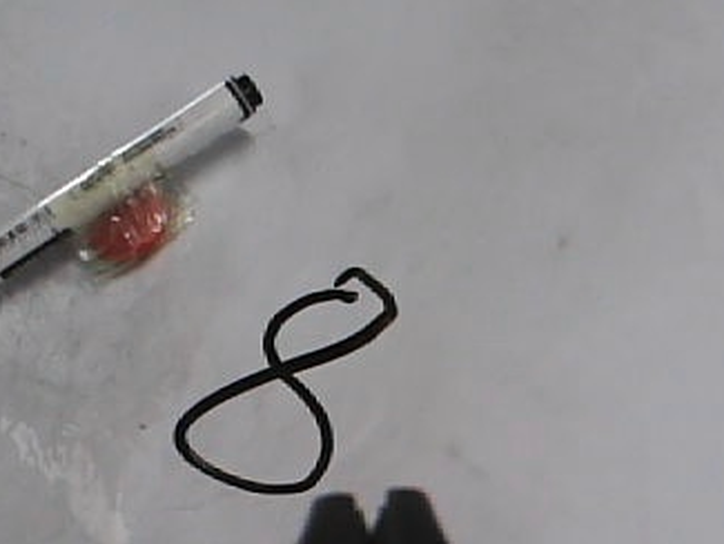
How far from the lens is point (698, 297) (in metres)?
0.33

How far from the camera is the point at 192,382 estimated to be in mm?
356

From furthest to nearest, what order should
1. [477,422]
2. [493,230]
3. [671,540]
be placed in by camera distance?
[493,230] → [477,422] → [671,540]

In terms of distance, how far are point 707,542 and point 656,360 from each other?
5.6 cm

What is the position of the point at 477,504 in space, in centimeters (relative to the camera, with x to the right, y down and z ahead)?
(3.4, 6.8, 31.8)

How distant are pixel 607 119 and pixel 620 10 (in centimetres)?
4.7

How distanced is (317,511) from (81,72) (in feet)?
1.17

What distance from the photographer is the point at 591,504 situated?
31.0cm

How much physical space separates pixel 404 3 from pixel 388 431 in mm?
170

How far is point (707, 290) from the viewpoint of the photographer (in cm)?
33.3

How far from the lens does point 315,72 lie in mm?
407

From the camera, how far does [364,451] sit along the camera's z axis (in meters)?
0.33

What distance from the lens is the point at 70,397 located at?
1.187ft

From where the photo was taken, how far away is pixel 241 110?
1.263 ft

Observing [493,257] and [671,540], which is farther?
[493,257]

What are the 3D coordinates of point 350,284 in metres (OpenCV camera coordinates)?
(-0.004, 0.004, 0.361)

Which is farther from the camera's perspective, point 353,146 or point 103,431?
point 353,146

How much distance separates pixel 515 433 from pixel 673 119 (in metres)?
0.12

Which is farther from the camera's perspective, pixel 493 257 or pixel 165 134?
pixel 165 134

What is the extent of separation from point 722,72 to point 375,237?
13.0cm

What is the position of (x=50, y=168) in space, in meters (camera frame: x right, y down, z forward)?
(-0.117, -0.039, 0.410)

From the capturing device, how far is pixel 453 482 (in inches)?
12.68

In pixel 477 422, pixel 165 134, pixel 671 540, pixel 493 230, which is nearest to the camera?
pixel 671 540
